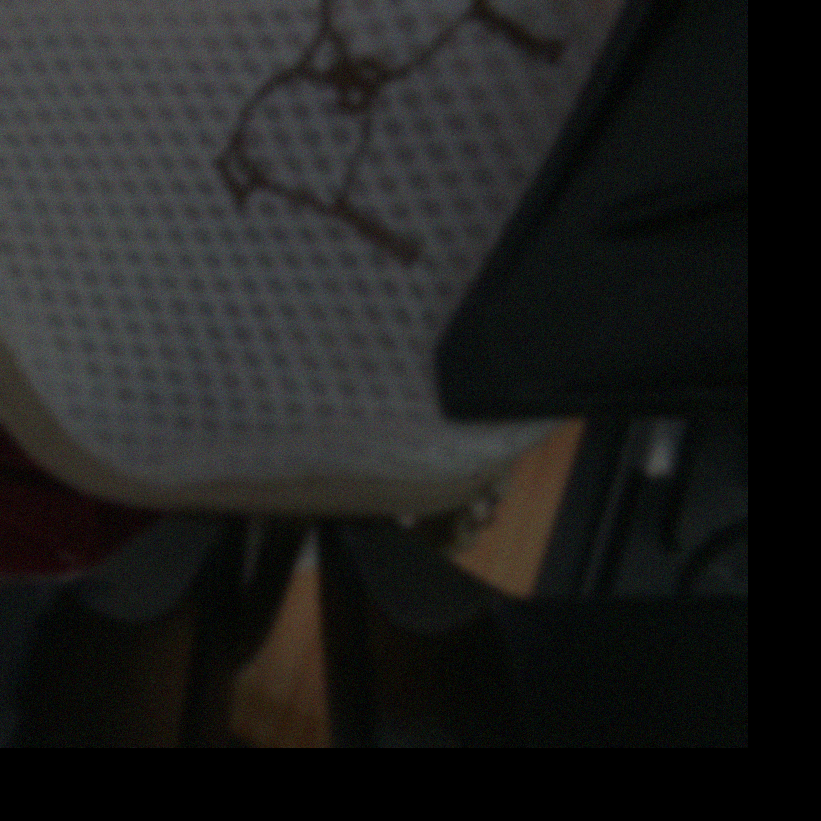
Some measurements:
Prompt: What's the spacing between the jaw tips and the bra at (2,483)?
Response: My estimate: 6.1 centimeters.

